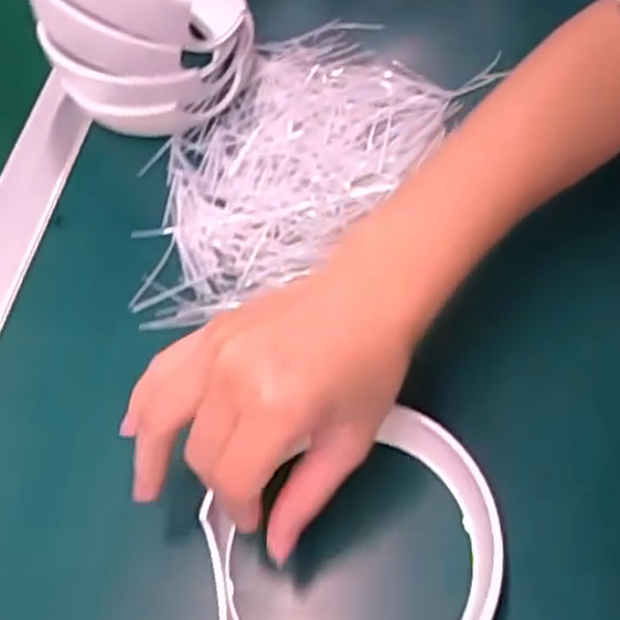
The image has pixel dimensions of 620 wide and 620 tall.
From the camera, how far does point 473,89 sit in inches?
18.15

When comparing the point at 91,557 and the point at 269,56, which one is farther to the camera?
the point at 269,56

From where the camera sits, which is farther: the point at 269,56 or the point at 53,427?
the point at 269,56

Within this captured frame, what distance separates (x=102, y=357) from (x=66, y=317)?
0.097ft

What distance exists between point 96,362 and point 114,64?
158 millimetres

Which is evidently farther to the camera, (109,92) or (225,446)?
(109,92)

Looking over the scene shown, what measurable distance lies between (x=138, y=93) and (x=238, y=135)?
0.061 metres

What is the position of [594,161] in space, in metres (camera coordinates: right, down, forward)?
(0.132, -0.069, 0.351)

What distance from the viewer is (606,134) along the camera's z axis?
0.345m

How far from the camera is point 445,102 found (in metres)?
0.457

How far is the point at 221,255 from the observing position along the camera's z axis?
1.365ft

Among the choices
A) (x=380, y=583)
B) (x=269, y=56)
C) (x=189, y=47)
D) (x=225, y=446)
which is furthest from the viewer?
(x=269, y=56)

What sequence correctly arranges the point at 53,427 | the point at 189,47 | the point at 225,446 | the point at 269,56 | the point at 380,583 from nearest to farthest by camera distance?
1. the point at 225,446
2. the point at 380,583
3. the point at 53,427
4. the point at 189,47
5. the point at 269,56

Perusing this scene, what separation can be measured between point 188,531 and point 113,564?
34 millimetres

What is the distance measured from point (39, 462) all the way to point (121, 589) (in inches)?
2.65

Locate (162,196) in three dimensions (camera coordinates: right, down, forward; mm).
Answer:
(-83, -65, 447)

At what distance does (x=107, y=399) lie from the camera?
38.9 cm

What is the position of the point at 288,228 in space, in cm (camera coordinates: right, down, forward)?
(-1.1, -4.4, 41.7)

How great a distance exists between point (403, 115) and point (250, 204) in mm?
109

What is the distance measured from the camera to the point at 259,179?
43.6 cm

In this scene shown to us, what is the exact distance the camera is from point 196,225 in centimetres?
42.6

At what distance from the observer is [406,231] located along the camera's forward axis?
32.2cm

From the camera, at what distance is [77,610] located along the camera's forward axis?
354 millimetres
